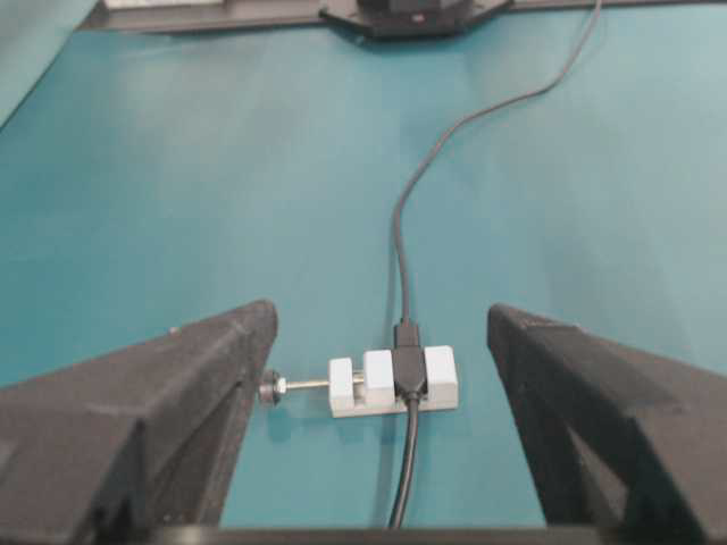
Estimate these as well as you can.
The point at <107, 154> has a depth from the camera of 58.5 centimetres.
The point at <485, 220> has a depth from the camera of 47.1 centimetres.
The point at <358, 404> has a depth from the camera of 35.3 centimetres.
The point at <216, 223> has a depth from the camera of 49.8 centimetres.
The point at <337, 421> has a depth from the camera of 36.0 centimetres.
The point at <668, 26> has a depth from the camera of 66.4 centimetres.
